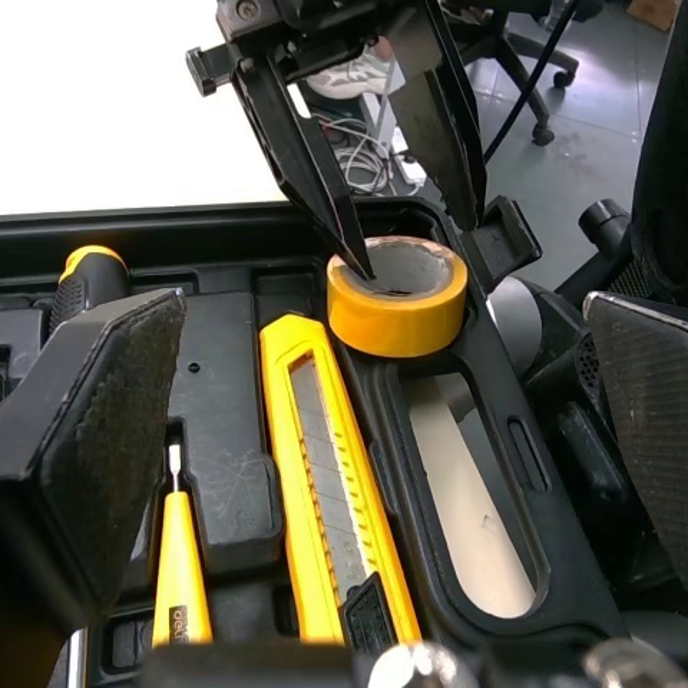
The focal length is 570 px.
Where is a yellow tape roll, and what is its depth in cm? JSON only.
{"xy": [392, 298], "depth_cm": 19.6}
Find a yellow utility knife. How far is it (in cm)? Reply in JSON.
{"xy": [327, 473], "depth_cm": 17.9}
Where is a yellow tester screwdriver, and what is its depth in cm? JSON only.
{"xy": [179, 574], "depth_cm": 15.2}
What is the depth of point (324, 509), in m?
0.17
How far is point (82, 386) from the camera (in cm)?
6.3
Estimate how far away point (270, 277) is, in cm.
24.5
